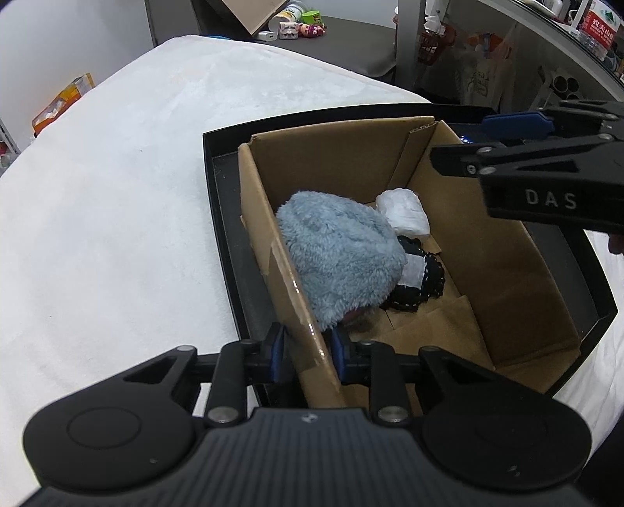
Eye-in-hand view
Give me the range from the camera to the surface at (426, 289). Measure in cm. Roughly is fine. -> 22 centimeters
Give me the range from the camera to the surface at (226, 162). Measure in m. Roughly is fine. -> 0.28 meters
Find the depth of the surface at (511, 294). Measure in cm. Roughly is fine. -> 17 centimeters
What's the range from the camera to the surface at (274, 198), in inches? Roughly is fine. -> 8 inches
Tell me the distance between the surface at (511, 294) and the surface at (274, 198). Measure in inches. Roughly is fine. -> 7 inches
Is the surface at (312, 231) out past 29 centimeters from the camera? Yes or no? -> No
